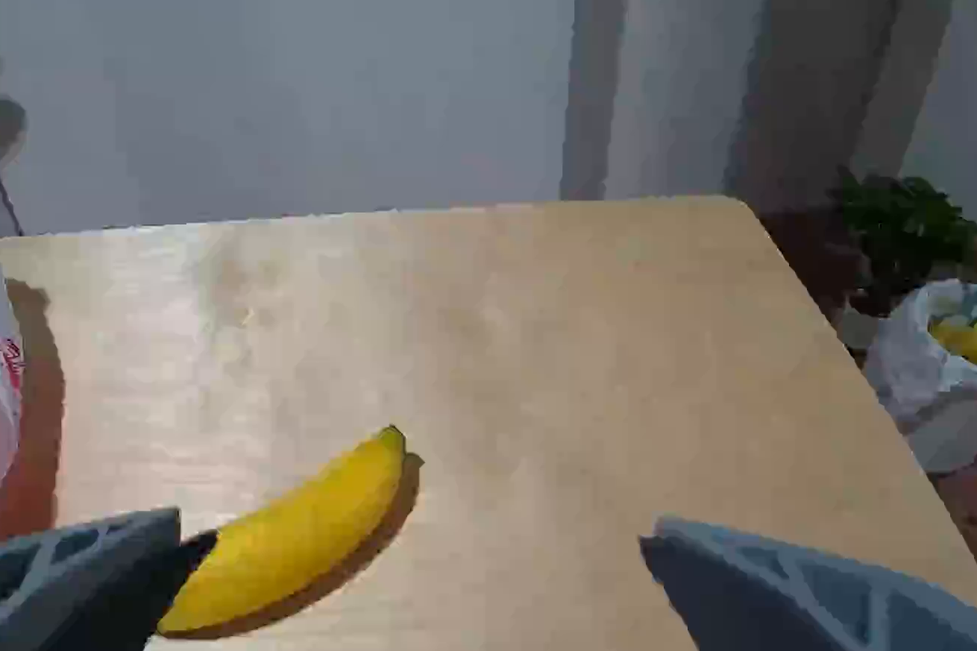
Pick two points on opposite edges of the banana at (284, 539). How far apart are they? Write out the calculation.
Physical span ≈ 3.6 cm
Edge pixels: (264, 506), (313, 587)
Apparent span = sqrt((313 - 264)^2 + (587 - 506)^2) = 95 px
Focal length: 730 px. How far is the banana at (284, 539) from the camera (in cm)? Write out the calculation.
Distance = focal length * physical span / apparent span = 730 * 3.6 / 95 = 27.7 cm
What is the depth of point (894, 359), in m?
1.134
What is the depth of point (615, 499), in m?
0.312
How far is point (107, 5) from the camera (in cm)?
142.2
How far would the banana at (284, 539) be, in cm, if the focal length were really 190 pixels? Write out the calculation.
Distance = focal length * physical span / apparent span = 190 * 3.6 / 95 = 7.2 cm
